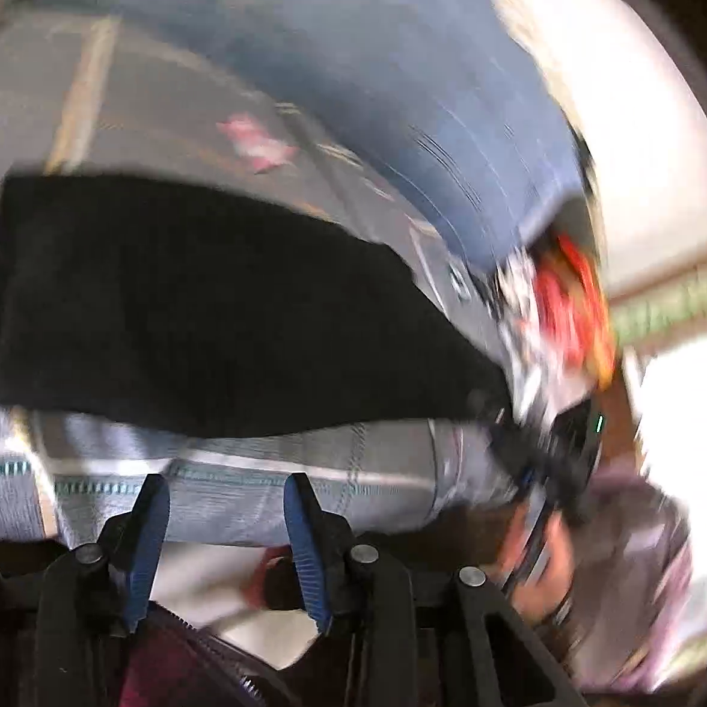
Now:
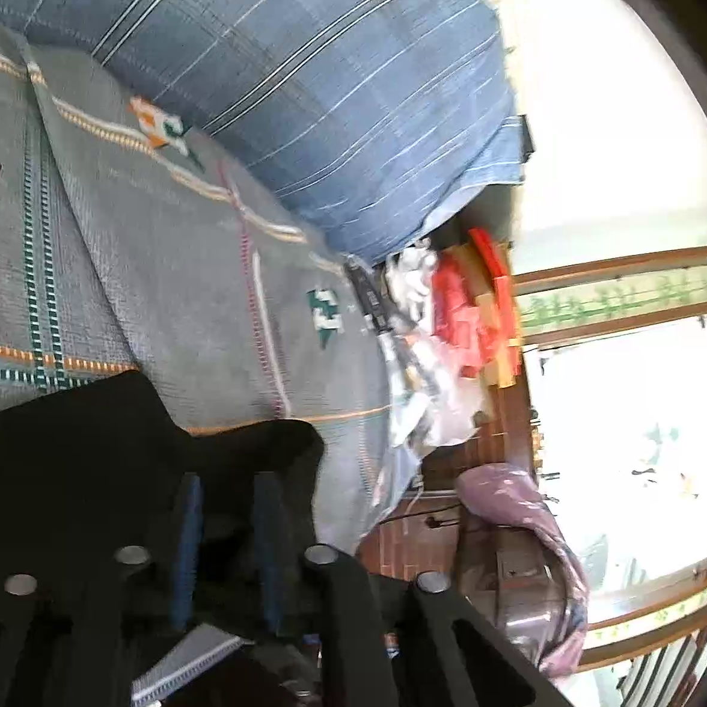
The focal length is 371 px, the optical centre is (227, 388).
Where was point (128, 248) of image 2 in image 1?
[358, 208]
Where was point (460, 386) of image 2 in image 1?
[567, 375]
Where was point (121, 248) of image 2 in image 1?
[356, 206]
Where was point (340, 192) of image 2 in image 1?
[453, 207]
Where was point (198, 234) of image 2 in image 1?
[384, 214]
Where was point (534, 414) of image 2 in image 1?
[635, 415]
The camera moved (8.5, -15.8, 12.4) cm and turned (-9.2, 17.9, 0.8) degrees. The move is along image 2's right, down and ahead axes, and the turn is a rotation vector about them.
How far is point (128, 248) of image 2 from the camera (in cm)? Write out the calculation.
In image 1: (358, 208)
Lens distortion: too large to triangulate
Depth ≈ 19.8 cm
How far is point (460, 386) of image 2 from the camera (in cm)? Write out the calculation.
In image 1: (567, 375)
Lens distortion: too large to triangulate
Depth ≈ 67.8 cm
